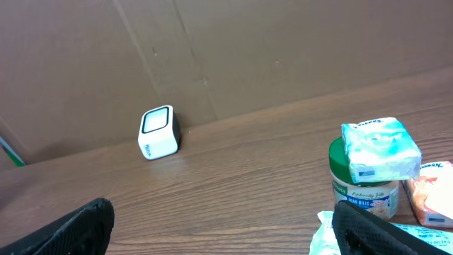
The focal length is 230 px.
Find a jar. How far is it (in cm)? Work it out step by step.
Position in the image: (373, 195)
Endpoints: (329, 162), (395, 212)
Size in pixels = sqrt((395 - 329)^2 + (212 - 162)^2) = 83 px
Physical size: about 8.4 cm
Depth = focal length * physical size / size in pixels = 230 * 8.4 / 83 = 23.3 cm
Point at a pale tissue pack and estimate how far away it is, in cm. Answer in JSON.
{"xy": [381, 149], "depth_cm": 19.9}
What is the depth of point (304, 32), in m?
0.519
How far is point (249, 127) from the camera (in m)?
0.550
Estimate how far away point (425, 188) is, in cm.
24.4
